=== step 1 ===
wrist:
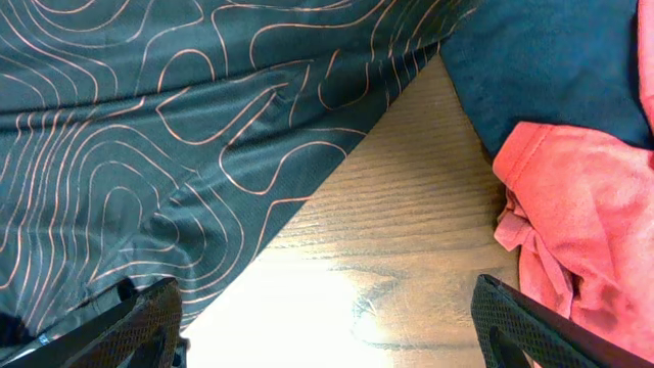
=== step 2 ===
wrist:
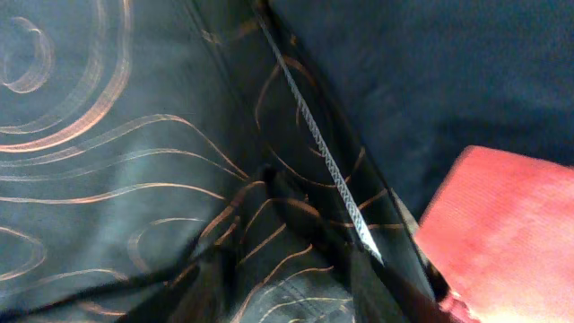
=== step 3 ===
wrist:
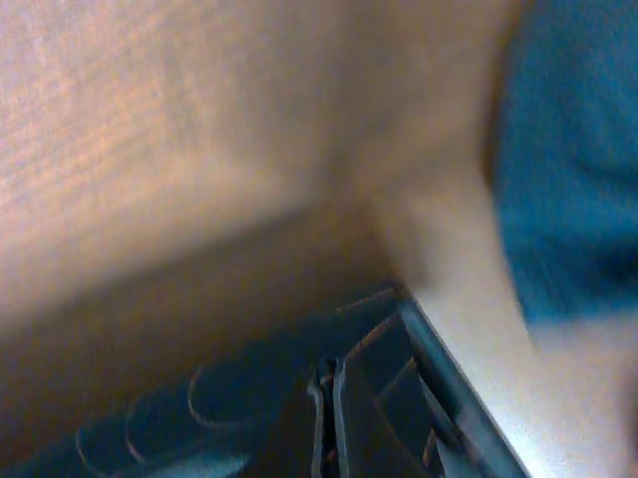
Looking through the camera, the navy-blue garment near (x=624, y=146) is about 14.4 cm away.
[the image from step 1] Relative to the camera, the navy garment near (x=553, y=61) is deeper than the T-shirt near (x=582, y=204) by 3.3 cm.
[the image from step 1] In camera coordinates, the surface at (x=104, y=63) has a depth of 24.8 cm.
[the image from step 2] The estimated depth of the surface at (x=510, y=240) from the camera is 7.1 cm.
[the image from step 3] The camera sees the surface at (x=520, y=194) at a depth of 15.5 cm.
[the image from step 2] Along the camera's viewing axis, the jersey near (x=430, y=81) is 8.3 cm out.
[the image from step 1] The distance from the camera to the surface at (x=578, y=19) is 22.6 cm.
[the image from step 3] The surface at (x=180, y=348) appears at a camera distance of 19.0 cm.
